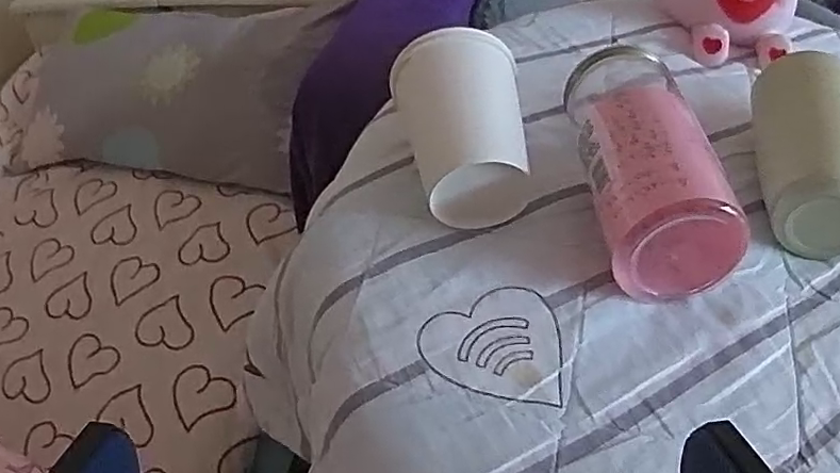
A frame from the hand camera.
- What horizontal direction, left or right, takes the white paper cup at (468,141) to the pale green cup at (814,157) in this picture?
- right
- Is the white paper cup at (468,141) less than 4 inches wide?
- yep
